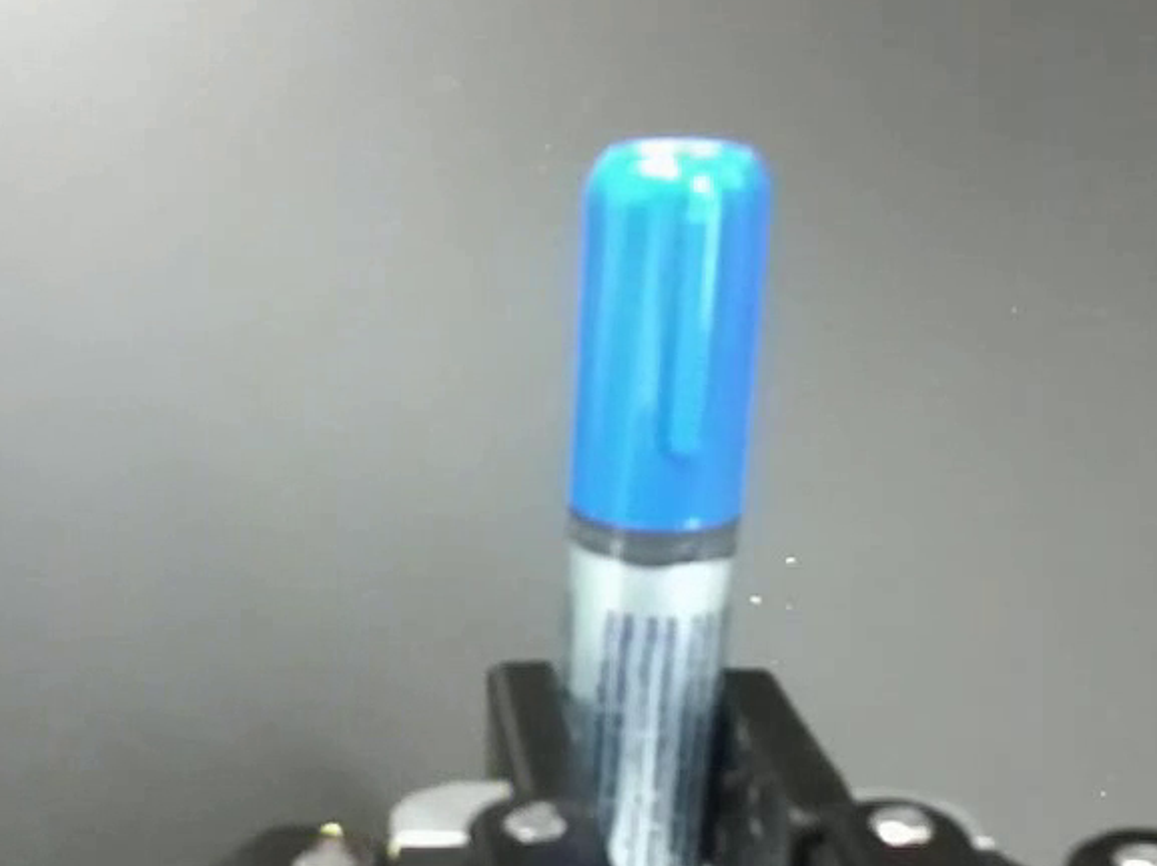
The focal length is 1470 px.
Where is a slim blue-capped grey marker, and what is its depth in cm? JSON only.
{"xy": [676, 195], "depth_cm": 13.7}
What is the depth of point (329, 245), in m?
0.366
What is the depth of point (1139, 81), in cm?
37.7
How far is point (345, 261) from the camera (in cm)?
36.6
